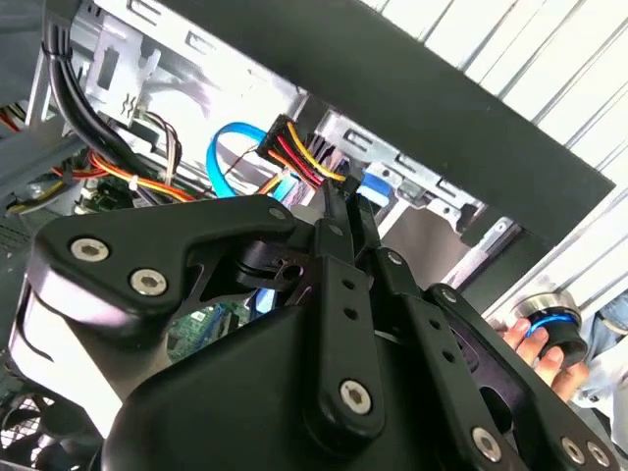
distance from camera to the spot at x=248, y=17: 0.133 m.
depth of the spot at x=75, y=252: 0.069 m.
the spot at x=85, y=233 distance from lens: 0.074 m.
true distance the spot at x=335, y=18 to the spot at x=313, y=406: 0.124 m.
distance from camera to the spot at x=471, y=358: 0.110 m.
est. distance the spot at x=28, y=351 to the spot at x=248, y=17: 0.119 m.
